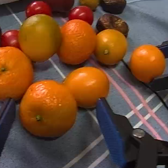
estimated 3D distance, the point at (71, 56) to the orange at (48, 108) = 61 mm
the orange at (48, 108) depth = 105 mm
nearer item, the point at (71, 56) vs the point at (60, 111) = the point at (60, 111)
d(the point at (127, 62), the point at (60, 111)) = 112 mm
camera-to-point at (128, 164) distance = 72 mm
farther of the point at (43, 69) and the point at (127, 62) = the point at (127, 62)
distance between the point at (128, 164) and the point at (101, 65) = 119 mm
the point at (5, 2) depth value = 169 mm
